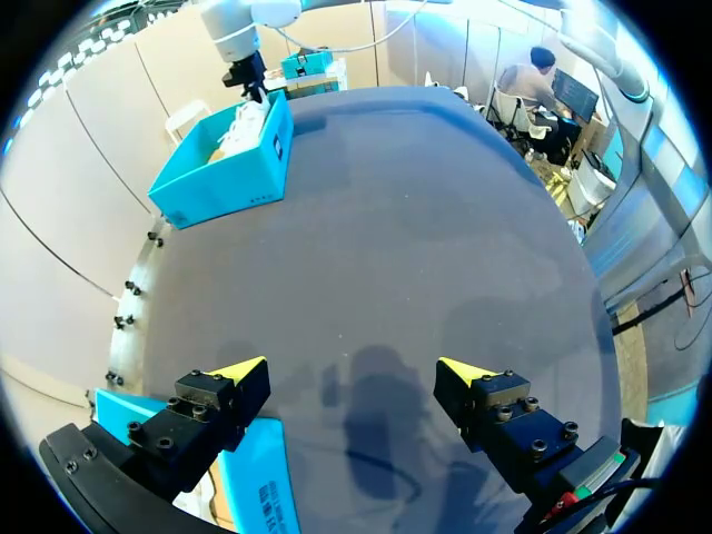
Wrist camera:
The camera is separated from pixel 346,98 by 0.718 metres.
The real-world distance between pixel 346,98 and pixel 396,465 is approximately 1.042 metres.
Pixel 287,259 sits 0.390 metres from the camera.
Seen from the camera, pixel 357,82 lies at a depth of 1.736 metres.
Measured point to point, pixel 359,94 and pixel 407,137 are 0.413 metres apart.
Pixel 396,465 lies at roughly 0.228 metres from the camera.
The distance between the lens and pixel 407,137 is 0.540 metres.
